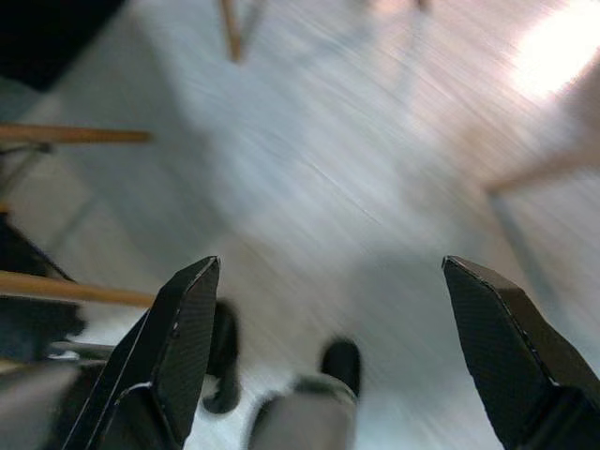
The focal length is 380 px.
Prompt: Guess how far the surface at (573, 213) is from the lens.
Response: 54.8 cm.

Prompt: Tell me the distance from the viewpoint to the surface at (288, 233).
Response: 65.4 cm.

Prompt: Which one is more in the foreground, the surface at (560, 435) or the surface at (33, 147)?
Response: The surface at (560, 435).

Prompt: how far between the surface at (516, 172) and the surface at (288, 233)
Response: 36.9 cm.

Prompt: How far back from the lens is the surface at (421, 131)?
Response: 61.5 cm.

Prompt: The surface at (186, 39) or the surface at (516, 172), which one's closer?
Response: The surface at (516, 172).

